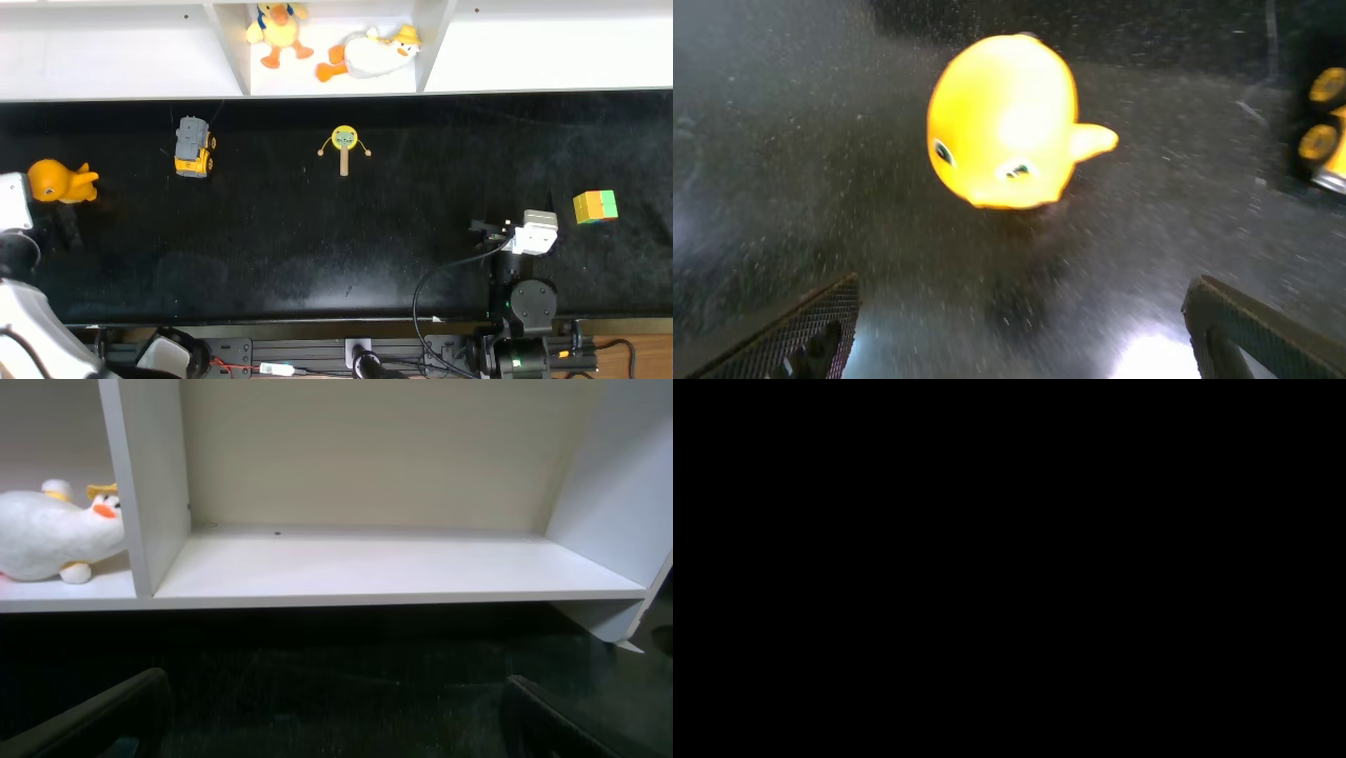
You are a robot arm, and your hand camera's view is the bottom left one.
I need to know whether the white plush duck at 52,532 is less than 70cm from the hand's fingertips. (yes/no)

yes

